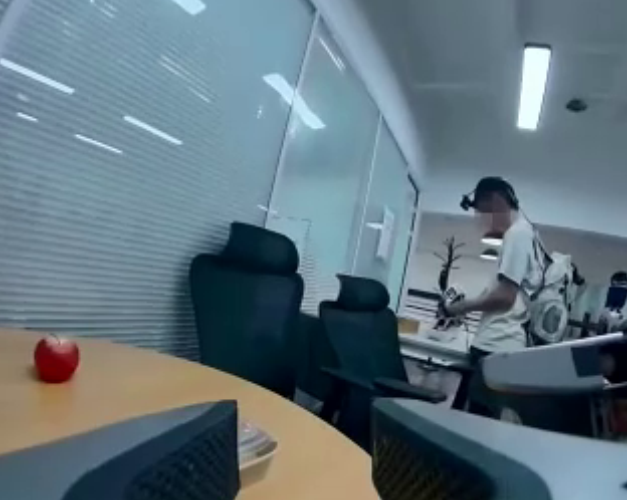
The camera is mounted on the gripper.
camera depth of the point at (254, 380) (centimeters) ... 111.5
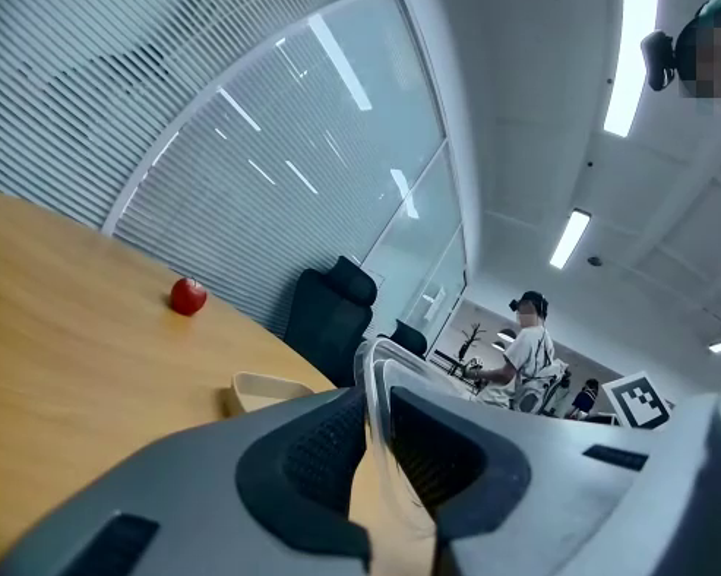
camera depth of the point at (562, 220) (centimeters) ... 236.2
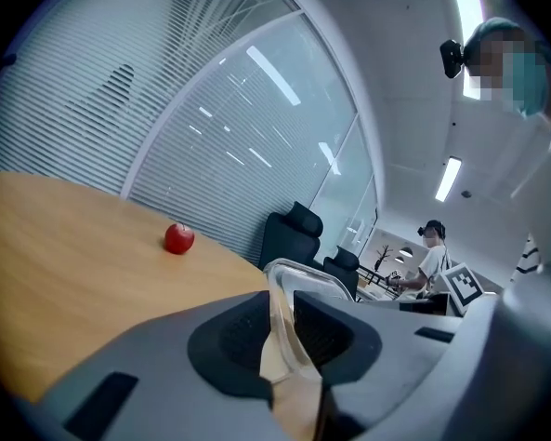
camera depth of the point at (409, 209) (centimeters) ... 286.3
